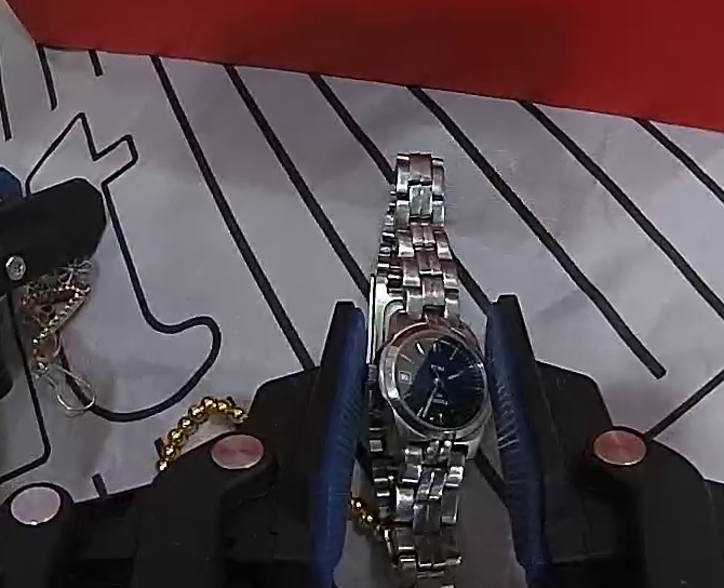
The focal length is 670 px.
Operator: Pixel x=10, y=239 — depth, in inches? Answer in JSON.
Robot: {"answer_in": 5}
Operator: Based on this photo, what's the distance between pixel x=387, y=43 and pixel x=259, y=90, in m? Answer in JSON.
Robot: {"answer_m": 0.04}
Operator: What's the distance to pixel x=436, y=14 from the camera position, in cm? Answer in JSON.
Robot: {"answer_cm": 13}
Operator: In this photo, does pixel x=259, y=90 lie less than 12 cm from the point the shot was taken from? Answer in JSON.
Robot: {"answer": false}
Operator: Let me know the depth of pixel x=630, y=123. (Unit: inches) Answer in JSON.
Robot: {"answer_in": 6}
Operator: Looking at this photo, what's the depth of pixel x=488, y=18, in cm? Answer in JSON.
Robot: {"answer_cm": 13}
